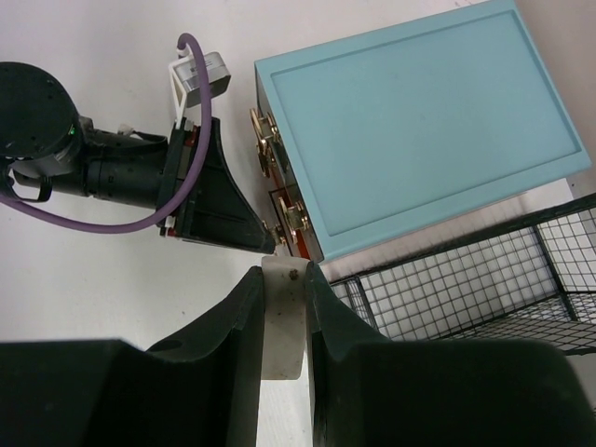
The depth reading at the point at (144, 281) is 38.6 centimeters.
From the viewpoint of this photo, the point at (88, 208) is 39.4 centimeters away.
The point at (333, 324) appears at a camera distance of 8.6 centimeters.
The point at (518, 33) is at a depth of 30.4 centimeters.
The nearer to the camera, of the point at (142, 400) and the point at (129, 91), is the point at (142, 400).
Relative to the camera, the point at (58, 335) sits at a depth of 37.0 centimeters.
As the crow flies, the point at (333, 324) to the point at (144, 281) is 34.7 centimeters.
